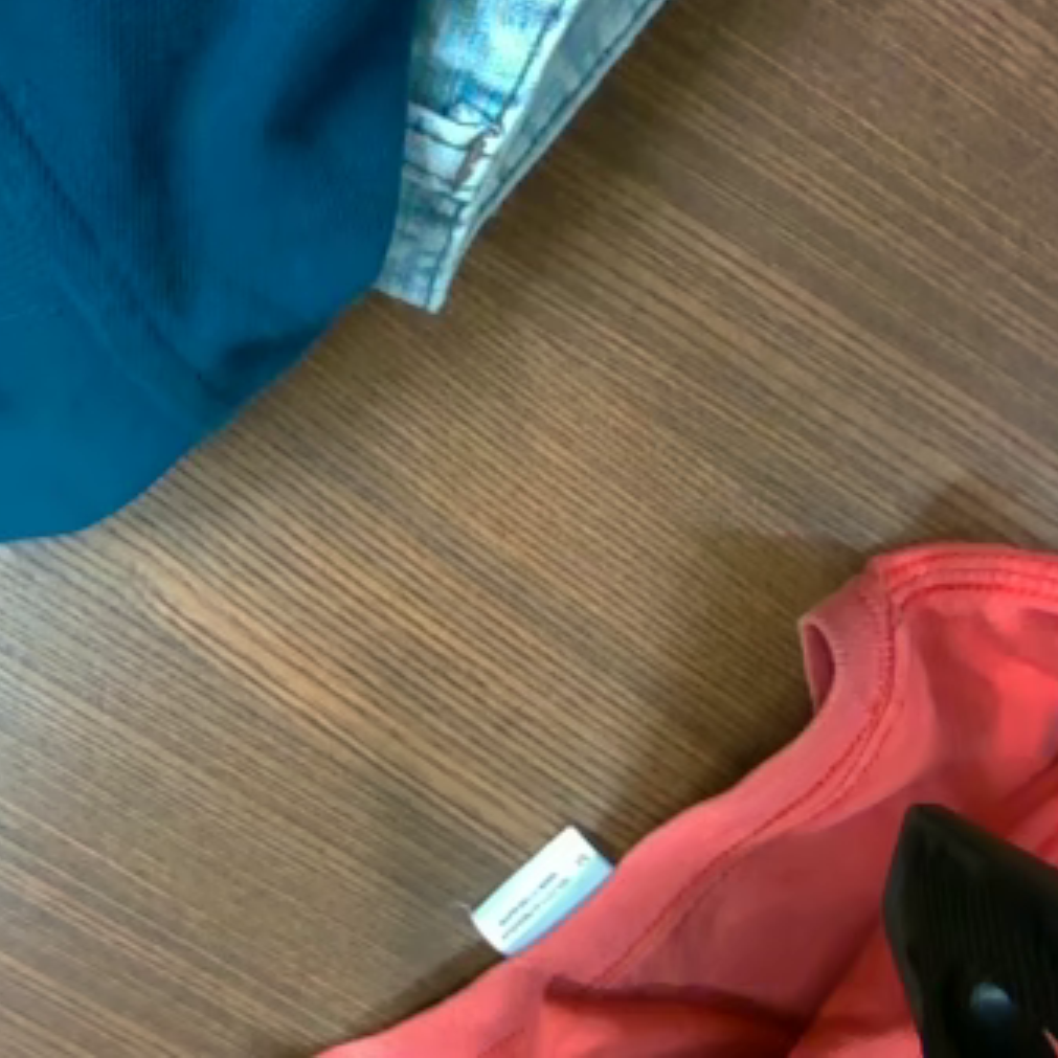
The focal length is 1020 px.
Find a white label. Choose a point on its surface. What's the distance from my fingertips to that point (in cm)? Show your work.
Where the fingertips would meet: pixel (392, 856), depth ≈ 9.5 cm
White label: pixel (535, 893), depth ≈ 23.7 cm
Ahead = object depth − fingertip depth = 23.7 − 9.5 = 14.2 cm
Right of the fingertips ≈ 3.2 cm
Down from the fingertips ≈ 5.9 cm
Straight-line distance = √(ahead² + right² + down²) = √(14.2² + 3.2² + 5.9²) = 15.7 cm
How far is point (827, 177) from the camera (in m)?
0.21
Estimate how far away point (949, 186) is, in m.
0.21
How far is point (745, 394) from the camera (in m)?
0.22
